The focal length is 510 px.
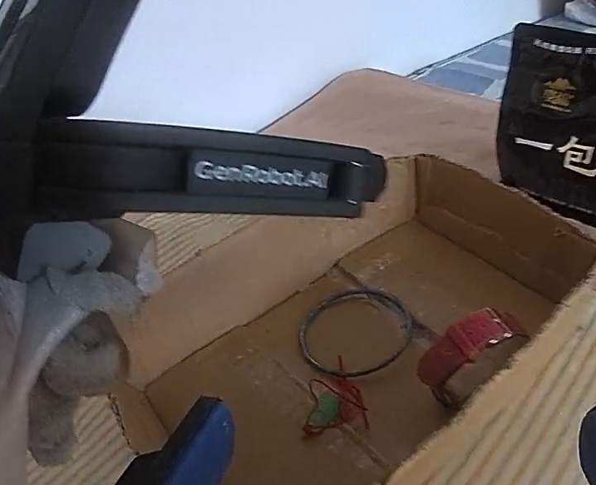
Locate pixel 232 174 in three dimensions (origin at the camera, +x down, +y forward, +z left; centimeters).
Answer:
(-1.6, 11.7, 1.5)

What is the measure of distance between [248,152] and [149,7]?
0.424 m

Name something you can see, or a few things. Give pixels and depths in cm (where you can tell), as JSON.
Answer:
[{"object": "dark ring bangle", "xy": [357, 333]}, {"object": "red strap watch", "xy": [469, 352], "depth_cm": 22.4}, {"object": "open cardboard box", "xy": [498, 227], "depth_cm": 32.6}]

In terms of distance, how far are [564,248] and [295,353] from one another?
0.585 feet

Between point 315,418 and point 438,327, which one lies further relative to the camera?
point 438,327

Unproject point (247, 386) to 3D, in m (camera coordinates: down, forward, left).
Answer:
(0.084, 0.294, 0.032)

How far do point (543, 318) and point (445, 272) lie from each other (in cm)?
7.5

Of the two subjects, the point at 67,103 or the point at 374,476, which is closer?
the point at 67,103

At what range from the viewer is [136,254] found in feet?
0.535

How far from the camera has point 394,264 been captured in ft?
1.164

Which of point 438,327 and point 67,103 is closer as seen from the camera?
point 67,103

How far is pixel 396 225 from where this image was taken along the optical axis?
38.9 centimetres

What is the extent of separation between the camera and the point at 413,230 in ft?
1.259

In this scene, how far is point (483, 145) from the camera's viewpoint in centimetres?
49.4

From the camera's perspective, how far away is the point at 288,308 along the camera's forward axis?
34.4 cm

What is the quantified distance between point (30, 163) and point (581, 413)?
27.6 centimetres

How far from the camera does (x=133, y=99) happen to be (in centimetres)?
48.8

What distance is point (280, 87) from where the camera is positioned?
0.613 m
